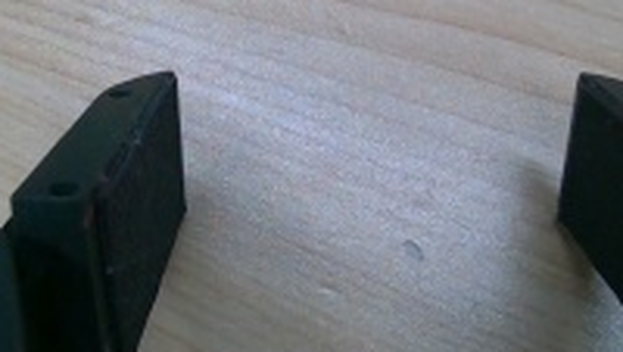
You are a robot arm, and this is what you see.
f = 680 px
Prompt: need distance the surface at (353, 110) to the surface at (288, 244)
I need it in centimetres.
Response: 2.6

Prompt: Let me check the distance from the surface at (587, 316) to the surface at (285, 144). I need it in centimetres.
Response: 5.3

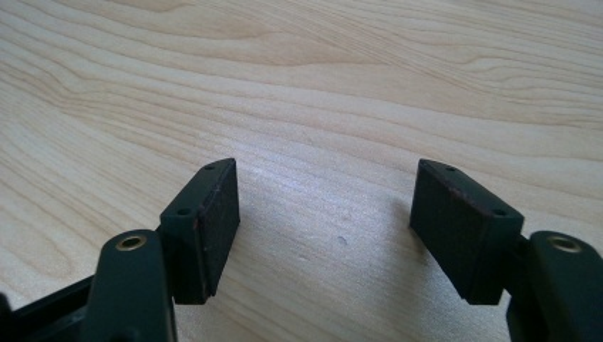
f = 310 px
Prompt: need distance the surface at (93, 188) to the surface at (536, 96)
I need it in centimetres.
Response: 18.5

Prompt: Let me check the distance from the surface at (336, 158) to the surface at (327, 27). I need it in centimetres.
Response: 7.6

